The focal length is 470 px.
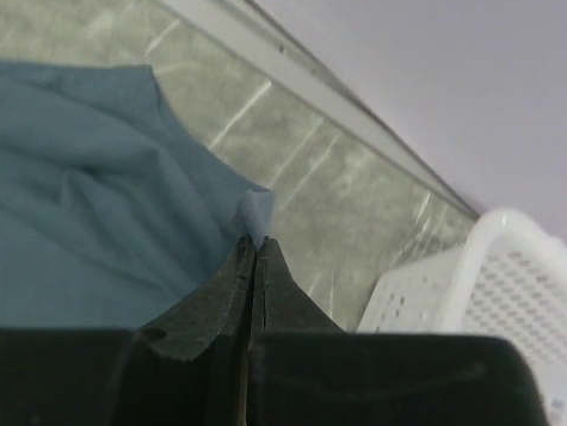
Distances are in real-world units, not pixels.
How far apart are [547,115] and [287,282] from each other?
25.3 cm

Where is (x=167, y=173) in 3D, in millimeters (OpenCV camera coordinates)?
(-62, -21, 249)

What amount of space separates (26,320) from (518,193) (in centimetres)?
35.6

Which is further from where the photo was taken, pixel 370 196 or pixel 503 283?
pixel 370 196

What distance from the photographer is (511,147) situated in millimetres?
333

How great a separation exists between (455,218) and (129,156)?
27.3 centimetres

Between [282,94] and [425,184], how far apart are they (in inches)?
5.77

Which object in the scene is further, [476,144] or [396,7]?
[476,144]

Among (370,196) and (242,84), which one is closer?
(242,84)

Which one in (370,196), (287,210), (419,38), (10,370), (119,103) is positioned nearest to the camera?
(10,370)

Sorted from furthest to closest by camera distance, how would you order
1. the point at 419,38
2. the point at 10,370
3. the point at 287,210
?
the point at 287,210 > the point at 419,38 > the point at 10,370

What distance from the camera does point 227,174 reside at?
0.912 ft

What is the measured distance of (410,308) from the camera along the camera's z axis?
0.899 feet

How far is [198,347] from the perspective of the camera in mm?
67

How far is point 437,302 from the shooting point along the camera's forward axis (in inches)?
9.63

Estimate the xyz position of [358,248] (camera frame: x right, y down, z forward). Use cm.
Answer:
(5.3, 2.5, 33.7)

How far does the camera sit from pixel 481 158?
0.359 m

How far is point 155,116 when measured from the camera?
260mm

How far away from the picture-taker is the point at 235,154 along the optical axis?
0.946ft

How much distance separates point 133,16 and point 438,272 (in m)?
0.225

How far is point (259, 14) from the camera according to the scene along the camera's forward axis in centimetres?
30.4

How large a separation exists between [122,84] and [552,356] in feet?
1.238

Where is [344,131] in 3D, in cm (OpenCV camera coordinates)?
(4.3, -5.8, 33.5)
